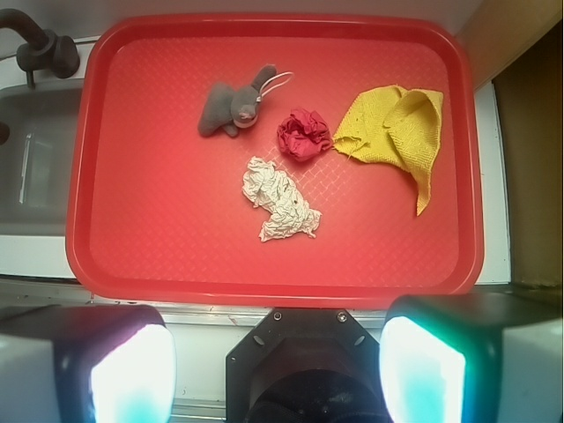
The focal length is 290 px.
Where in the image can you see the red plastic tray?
(159, 221)

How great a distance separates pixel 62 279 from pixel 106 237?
0.229ft

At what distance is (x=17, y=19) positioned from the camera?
0.237 meters

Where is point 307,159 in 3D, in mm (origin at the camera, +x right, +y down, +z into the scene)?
(40, -57, 298)

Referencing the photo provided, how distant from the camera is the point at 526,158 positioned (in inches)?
10.64

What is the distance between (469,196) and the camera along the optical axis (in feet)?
0.918

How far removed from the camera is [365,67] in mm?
308

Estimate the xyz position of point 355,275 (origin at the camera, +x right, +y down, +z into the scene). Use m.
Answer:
(0.086, 0.059, 0.285)

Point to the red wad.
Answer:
[304,134]

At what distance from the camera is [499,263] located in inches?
11.36

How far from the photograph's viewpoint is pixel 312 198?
29.4 centimetres

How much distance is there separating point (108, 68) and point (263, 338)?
33.5cm

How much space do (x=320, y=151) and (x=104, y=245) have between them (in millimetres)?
243

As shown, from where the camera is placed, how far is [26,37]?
0.863ft

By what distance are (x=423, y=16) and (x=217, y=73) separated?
235 millimetres

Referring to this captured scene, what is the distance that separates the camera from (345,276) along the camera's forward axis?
285mm
